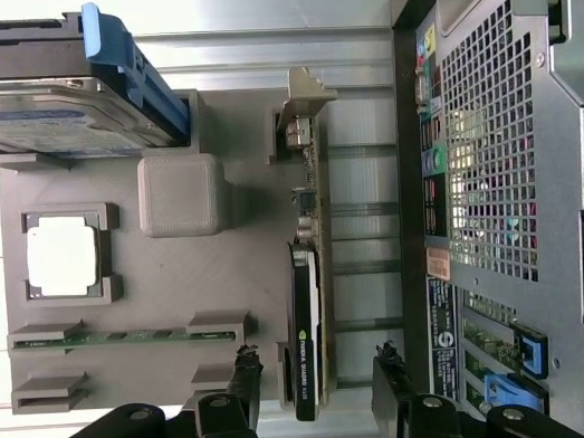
(1) I want to know how far the point at (522, 200) is from the camera. Tell me briefly.
Solution: Roughly 16.8 centimeters from the viewpoint.
(2) I want to know how far the point at (112, 262) is from the camera. Tell me briefly.
Solution: Roughly 29.3 centimeters from the viewpoint.
(3) I want to know how far the point at (168, 401) is from the camera. Tell me briefly.
Solution: Roughly 29.5 centimeters from the viewpoint.
(4) I want to know how far the point at (146, 64) is from the camera. Tell me briefly.
Solution: Roughly 18.1 centimeters from the viewpoint.
(5) I want to know how far the point at (233, 230) is from the camera. Tell me briefly.
Solution: Roughly 29.7 centimeters from the viewpoint.
(6) I want to know how far the point at (204, 356) is from the camera. Tell me briefly.
Solution: Roughly 29.4 centimeters from the viewpoint.
